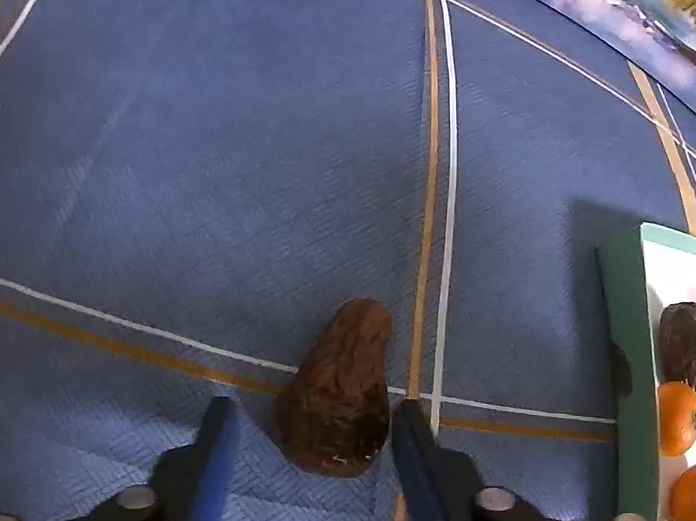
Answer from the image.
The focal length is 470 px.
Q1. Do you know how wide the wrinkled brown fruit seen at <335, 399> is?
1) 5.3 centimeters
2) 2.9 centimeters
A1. 2

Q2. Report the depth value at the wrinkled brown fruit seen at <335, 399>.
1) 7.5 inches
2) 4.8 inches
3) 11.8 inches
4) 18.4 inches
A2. 2

